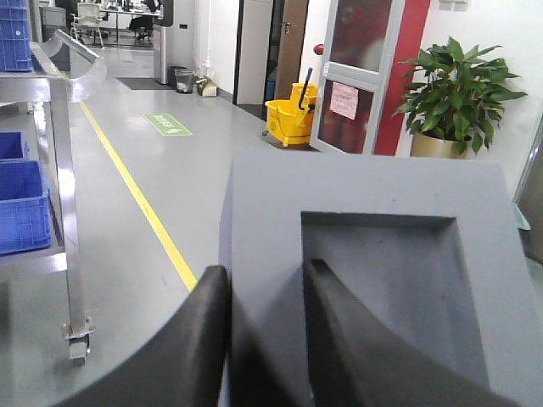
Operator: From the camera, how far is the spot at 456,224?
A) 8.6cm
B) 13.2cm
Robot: B) 13.2cm
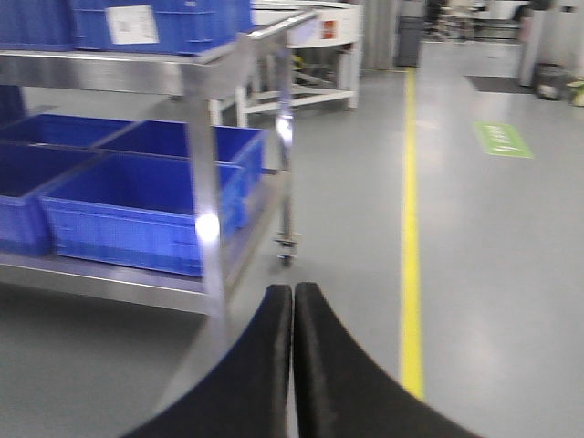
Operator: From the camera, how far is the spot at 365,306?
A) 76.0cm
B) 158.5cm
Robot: B) 158.5cm
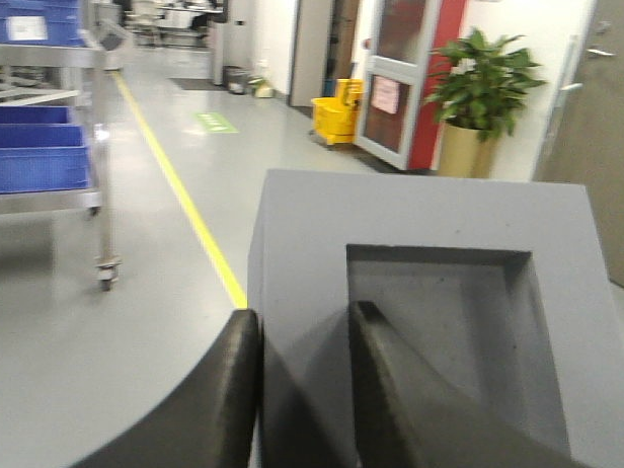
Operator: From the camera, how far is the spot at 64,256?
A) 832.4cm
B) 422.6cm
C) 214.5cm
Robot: C) 214.5cm
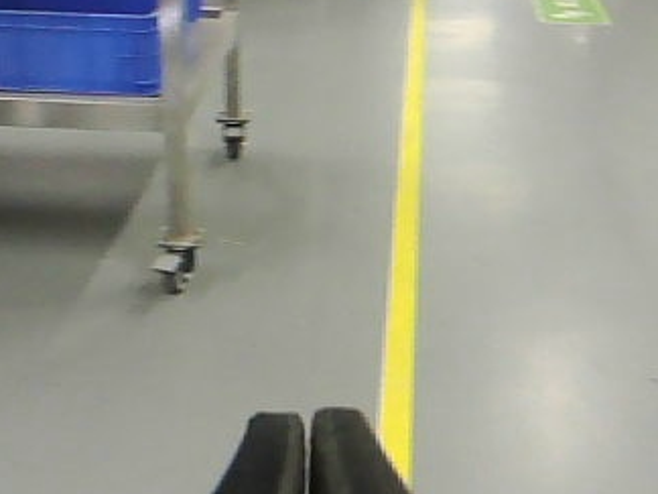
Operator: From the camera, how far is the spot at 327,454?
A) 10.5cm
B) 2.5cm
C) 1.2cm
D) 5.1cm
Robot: A) 10.5cm
